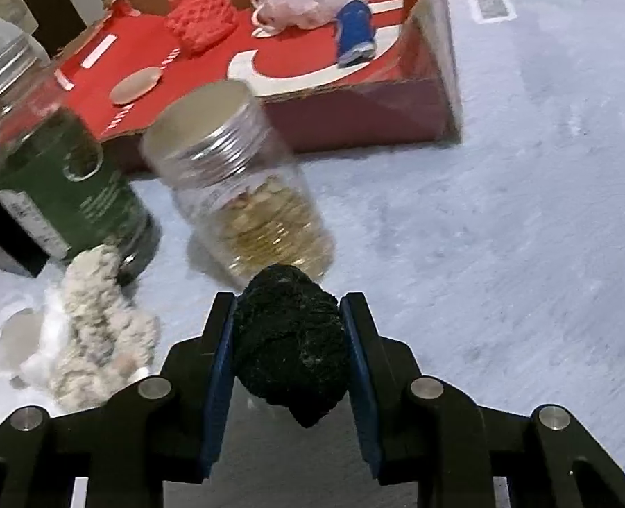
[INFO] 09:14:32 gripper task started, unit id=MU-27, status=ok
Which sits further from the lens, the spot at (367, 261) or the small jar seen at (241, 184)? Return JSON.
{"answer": "spot at (367, 261)"}
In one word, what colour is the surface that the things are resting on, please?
Grey
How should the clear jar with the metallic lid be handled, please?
Grip it gently around its sides and keep it upright so that it doesn't tip over or spill.
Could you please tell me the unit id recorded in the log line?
MU-27
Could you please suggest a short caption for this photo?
Gripper holding a dark lump
